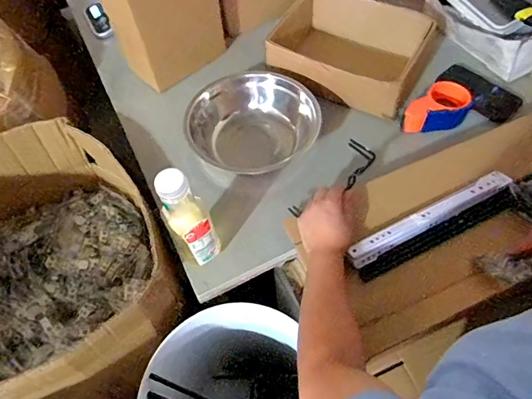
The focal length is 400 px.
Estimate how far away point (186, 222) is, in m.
0.573
